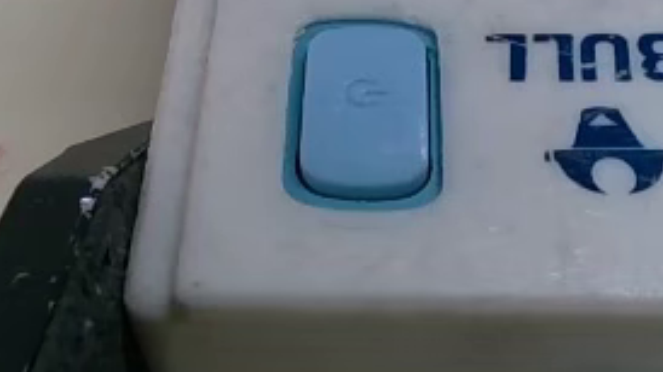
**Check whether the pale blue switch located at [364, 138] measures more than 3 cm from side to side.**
No.

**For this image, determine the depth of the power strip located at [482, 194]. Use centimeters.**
7.6 cm.

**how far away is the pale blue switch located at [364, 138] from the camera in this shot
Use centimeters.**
7.8 cm from the camera.

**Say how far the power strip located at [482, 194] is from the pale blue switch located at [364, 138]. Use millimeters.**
Around 11 mm.

